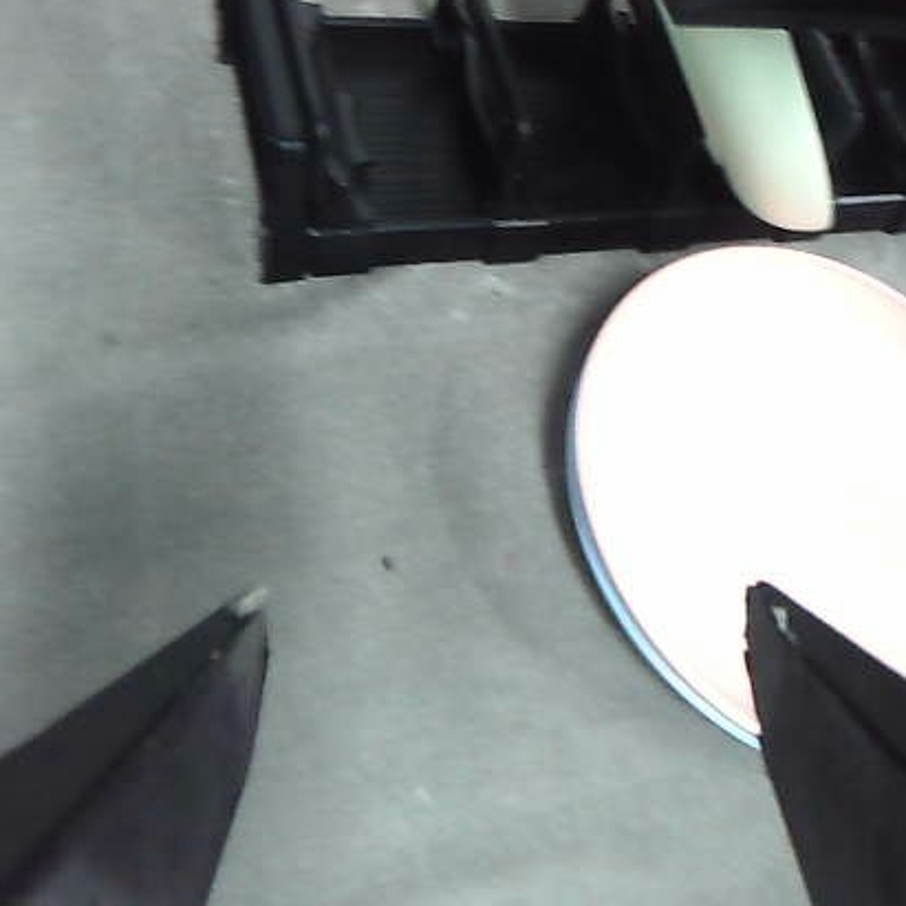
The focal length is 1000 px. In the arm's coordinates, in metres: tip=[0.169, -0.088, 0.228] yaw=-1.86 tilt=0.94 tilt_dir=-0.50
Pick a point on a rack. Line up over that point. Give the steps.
Rack: pixel (406, 157)
Where the gripper would land: (326, 842)
Gap right in the image: about 0.008 m
Gap up in the image: about 0.255 m
Image right, in the arm's axes = (cos(yaw), sin(yaw)) = (cos(-1.86), sin(-1.86)) = (-0.285, -0.958)
Image up, in the arm's axes = (-sin(yaw), cos(yaw)) = (0.958, -0.285)
Move = gap right * image right + gap up * image up = 0.008 * (-0.285, -0.958) + 0.255 * (0.958, -0.285) = (0.242, -0.080) m
New position = tip + move = (0.169, -0.088) + (0.242, -0.080) = (0.411, -0.168) m
Distance to move = sqrt(0.242^2 + (-0.080)^2) = 0.255 m
Lined up to begin with (within 0.02 m)? 0.255 >= 0.02, so no
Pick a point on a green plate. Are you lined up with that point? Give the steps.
Green plate: pixel (746, 93)
Where the gripper would land: (326, 842)
Gap right in the image: about 0.099 m
Gap up in the image: about 0.201 m
Image right, in the arm's axes = (cos(yaw), sin(yaw)) = (cos(-1.86), sin(-1.86)) = (-0.285, -0.958)
Image up, in the arm's axes = (-sin(yaw), cos(yaw)) = (0.958, -0.285)
Move = gap right * image right + gap up * image up = 0.099 * (-0.285, -0.958) + 0.201 * (0.958, -0.285) = (0.164, -0.152) m
New position = tip + move = (0.169, -0.088) + (0.164, -0.152) = (0.333, -0.240) m
Distance to move = sqrt(0.164^2 + (-0.152)^2) = 0.224 m
Lined up (within 0.02 m)? 0.224 >= 0.02, so no
